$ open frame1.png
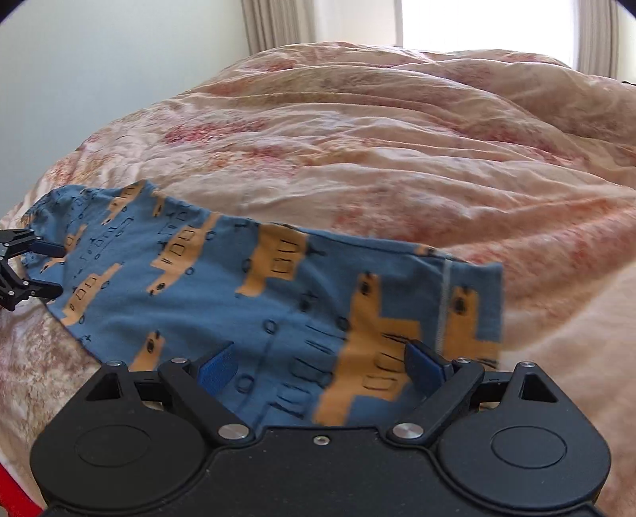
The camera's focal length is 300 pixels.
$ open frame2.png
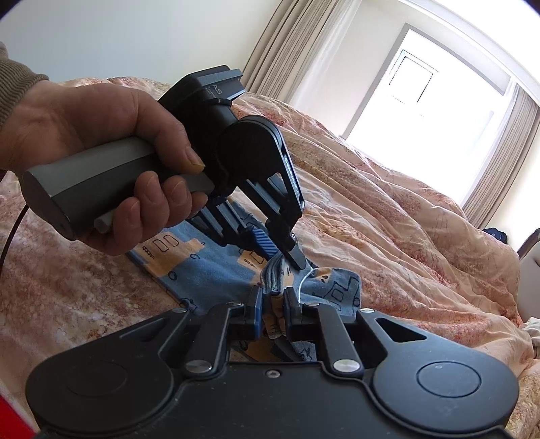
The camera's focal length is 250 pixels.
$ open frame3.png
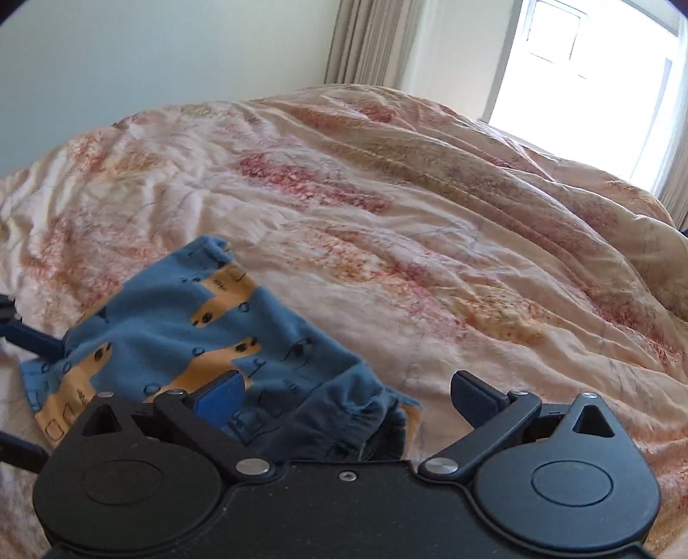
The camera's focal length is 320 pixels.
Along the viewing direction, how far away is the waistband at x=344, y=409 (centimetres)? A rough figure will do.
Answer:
Its depth is about 14 cm.
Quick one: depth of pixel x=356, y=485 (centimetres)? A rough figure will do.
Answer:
5 cm.
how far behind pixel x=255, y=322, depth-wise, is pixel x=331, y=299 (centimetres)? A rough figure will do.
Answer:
Pixel x=331, y=299 sits 5 cm further back.
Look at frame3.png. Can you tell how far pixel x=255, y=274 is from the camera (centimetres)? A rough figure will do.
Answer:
27 cm.
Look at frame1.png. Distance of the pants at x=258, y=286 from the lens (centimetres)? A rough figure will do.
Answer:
Estimated at 20 cm.
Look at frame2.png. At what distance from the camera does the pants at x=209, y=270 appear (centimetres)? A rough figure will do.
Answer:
The depth is 23 cm.
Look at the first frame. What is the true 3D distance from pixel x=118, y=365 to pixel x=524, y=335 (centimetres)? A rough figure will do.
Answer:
19 cm or so.
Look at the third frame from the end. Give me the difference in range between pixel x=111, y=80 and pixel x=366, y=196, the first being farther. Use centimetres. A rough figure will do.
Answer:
Around 96 cm deeper.
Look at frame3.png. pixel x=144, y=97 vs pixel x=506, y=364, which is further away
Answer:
I think pixel x=144, y=97.
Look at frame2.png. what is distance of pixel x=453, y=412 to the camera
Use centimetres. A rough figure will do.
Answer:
About 3 cm from the camera.
